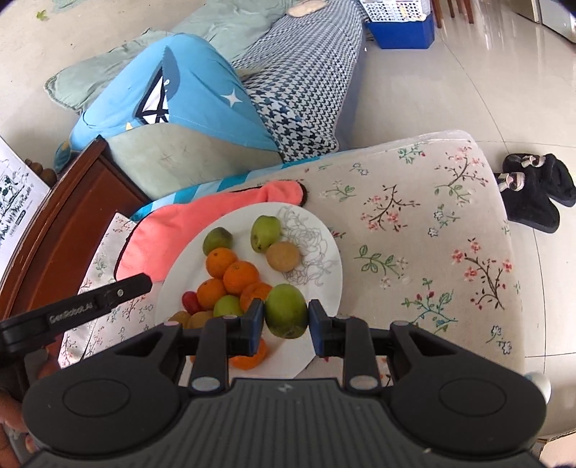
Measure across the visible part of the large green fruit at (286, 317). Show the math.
True size ≈ 3.0 cm
Opposite edges: (284, 283), (288, 339)
Apparent size = √((288 - 284)² + (339 - 283)²) = 56 px
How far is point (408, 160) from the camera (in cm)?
26.0
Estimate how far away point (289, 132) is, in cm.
43.7
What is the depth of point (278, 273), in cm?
24.5
